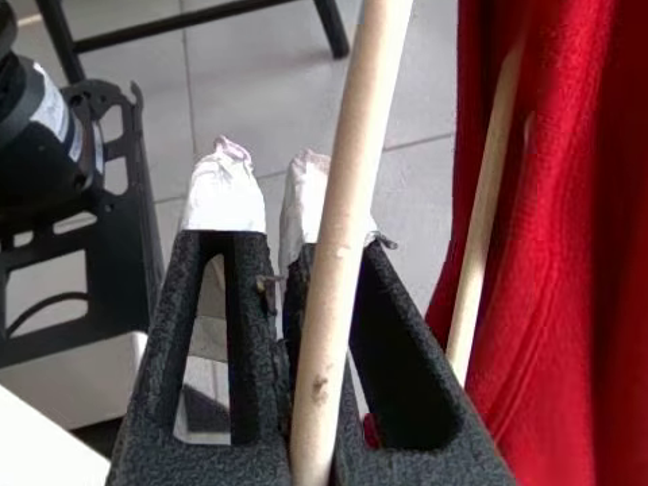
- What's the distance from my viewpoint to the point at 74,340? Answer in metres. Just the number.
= 0.525
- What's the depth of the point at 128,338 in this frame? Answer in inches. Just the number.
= 20.2
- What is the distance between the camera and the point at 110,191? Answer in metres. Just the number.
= 0.590
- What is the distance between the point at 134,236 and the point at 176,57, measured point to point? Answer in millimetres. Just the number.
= 910
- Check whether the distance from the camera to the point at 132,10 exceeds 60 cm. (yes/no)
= yes
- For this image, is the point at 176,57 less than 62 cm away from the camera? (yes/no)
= no
